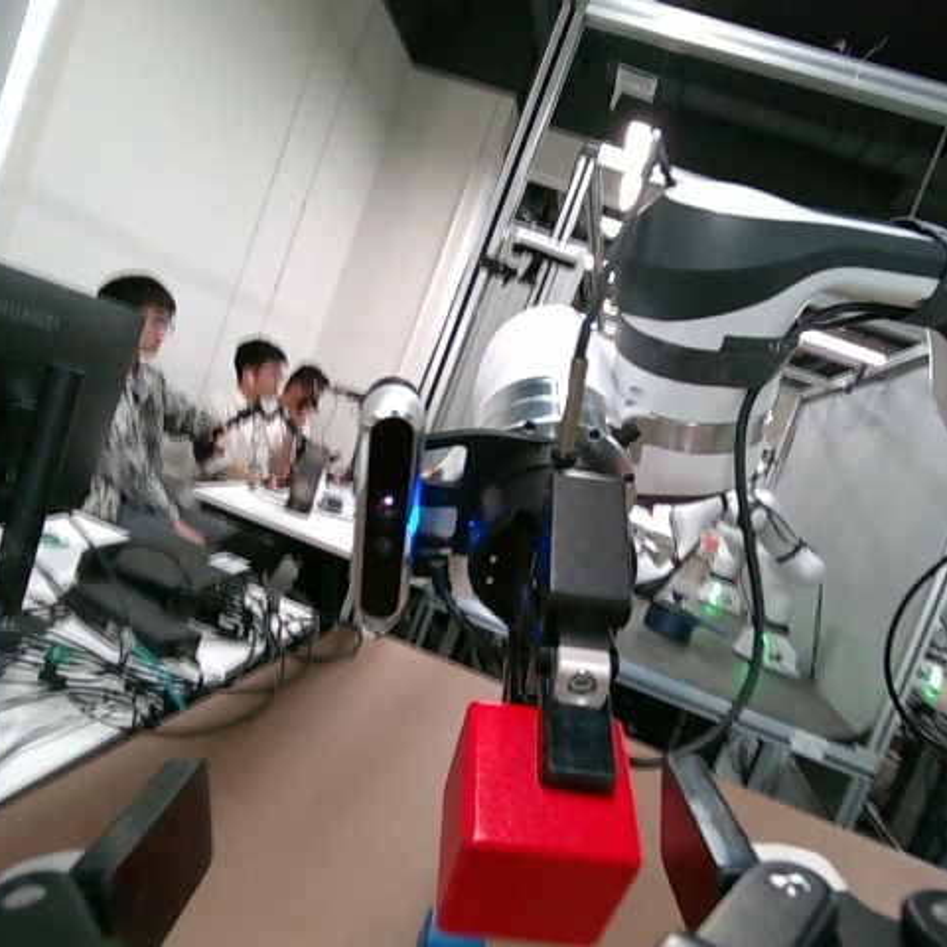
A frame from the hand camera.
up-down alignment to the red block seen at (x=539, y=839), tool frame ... Down 6.5 cm.
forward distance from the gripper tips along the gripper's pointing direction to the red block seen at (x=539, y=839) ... 8.6 cm.
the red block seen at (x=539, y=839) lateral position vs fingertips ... Right 2.8 cm.
